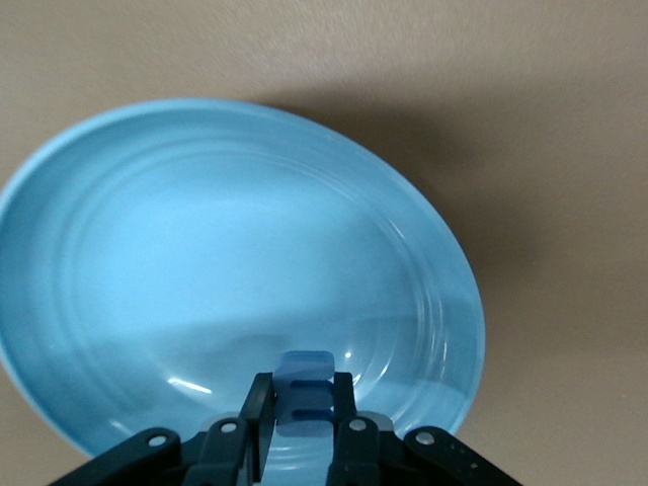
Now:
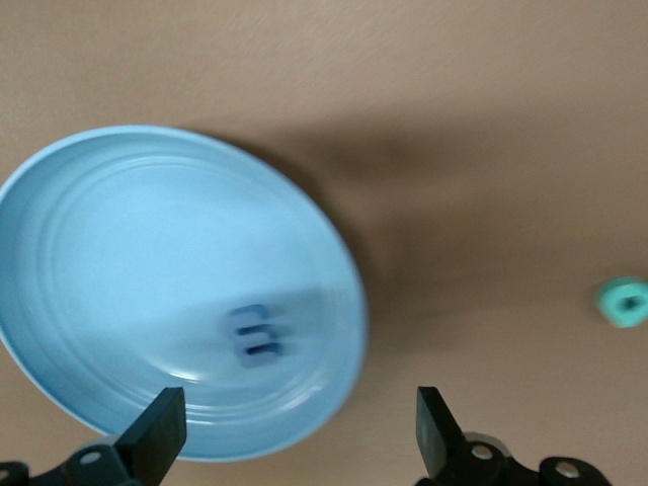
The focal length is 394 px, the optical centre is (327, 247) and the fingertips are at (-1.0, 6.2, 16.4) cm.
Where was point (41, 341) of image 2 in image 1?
[46, 353]
